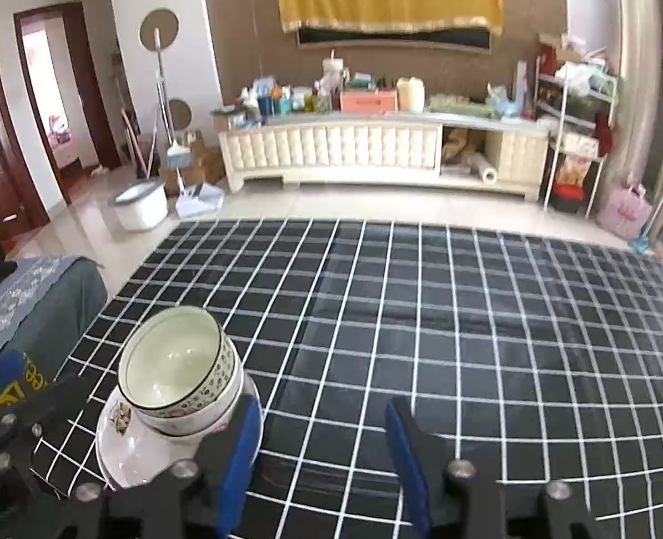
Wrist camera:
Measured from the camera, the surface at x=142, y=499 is 5.7 centimeters away.
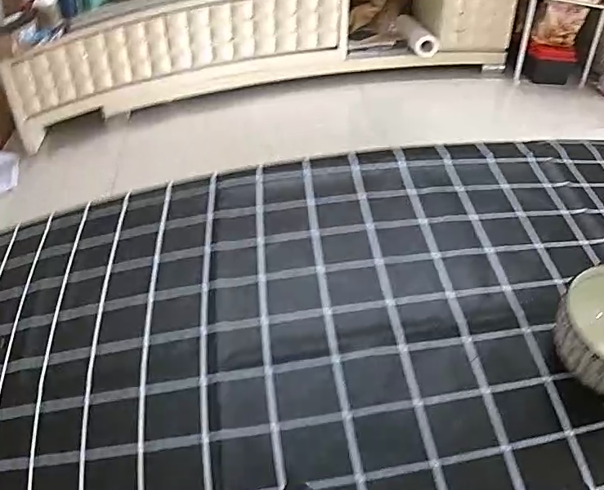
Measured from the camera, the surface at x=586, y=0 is 141.1 centimeters away.
